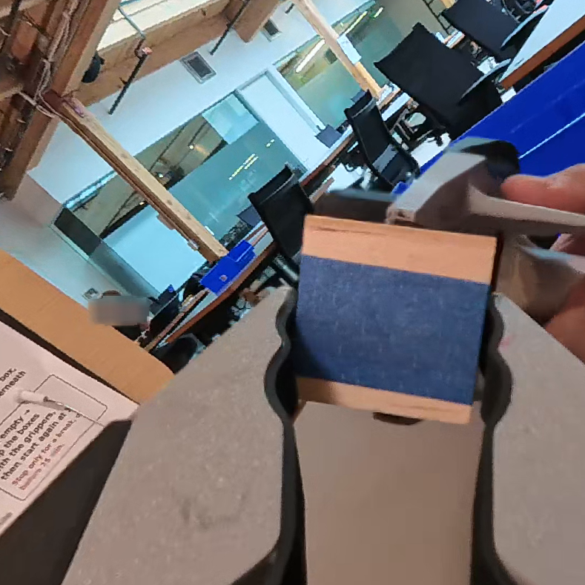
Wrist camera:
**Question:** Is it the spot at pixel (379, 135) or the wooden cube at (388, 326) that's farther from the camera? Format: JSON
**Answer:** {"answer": "spot at pixel (379, 135)"}

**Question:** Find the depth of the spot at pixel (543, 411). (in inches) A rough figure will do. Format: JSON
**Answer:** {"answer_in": 3}

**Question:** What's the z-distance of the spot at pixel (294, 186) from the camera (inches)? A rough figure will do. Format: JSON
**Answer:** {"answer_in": 135}

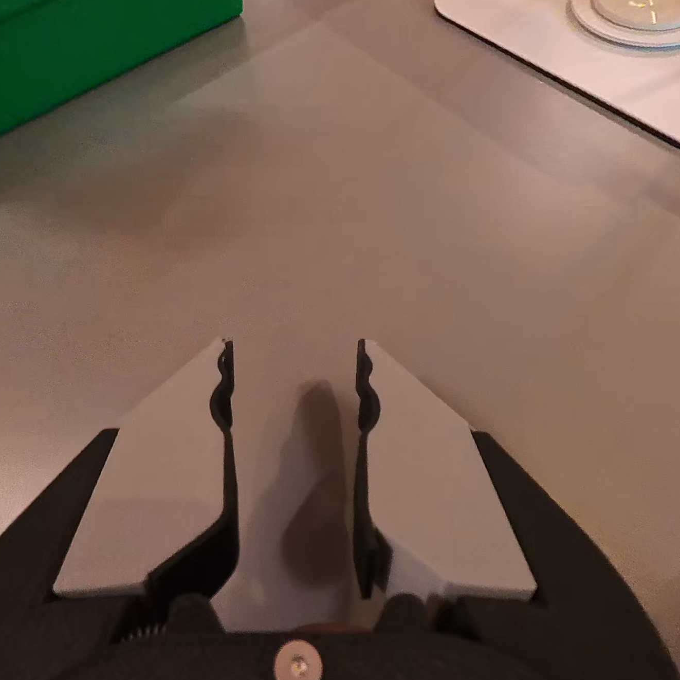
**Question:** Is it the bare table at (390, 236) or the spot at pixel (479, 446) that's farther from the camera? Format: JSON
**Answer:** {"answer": "bare table at (390, 236)"}

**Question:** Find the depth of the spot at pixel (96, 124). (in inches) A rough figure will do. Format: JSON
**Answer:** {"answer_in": 11}

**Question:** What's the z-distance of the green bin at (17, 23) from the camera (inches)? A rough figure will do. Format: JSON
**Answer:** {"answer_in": 9}

